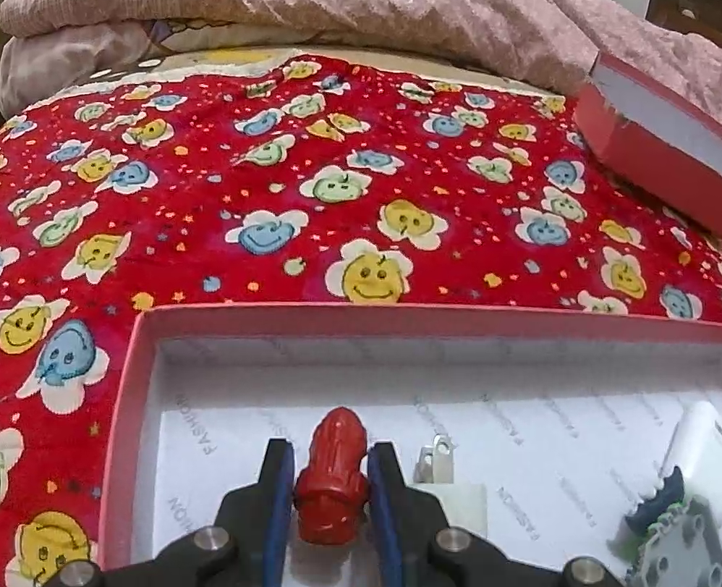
Give me the depth of the red flower-print bedspread at 272,194. A rough figure will do. Spell it out.
nine inches
Give the depth of the pink-rimmed box at 438,317 relative to the camera. A rough figure will do. Spell it out.
five inches
Which one is more in the foreground, point 503,255 or point 134,116?
point 503,255
Given 9 inches, is point 155,9 nearer the camera than that?
no
Next: point 275,362 or point 545,256, which is closer to the camera?
point 275,362
